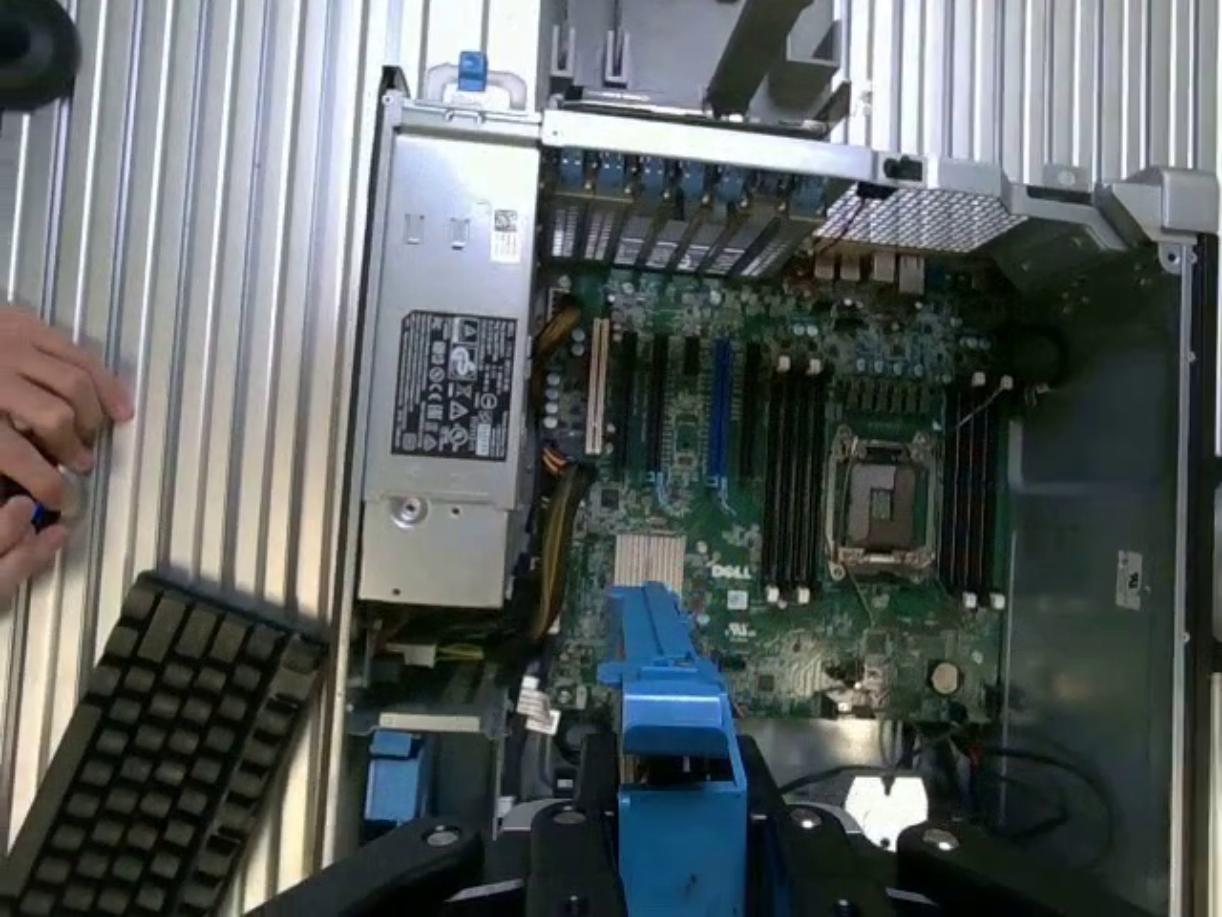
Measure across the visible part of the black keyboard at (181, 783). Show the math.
True size ≈ 12.0 cm
Edge pixels: (64, 731), (256, 817)
Size in the image = √((256 - 64)² + (817 - 731)²) = 210 px
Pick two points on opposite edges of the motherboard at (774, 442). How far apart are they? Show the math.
True size ≈ 28.2 cm
Edge pixels: (768, 715), (779, 285)
Size in the image = √((779 - 768)² + (715 - 285)²) = 430 px
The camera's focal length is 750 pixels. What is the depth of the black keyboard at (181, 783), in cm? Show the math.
Depth = focal length · true size / size in the image = 750 · 12.0 / 210 = 42.9 cm
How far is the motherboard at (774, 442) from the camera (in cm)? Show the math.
Depth = focal length · true size / size in the image = 750 · 28.2 / 430 = 49.2 cm
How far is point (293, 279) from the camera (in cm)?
48.7
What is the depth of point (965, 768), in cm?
50.3
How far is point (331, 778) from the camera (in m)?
0.32
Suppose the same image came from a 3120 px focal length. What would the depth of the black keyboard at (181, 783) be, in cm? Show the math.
Depth = focal length · true size / size in the image = 3120 · 12.0 / 210 = 178.3 cm
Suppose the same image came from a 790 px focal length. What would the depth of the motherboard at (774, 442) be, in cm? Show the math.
Depth = focal length · true size / size in the image = 790 · 28.2 / 430 = 51.8 cm
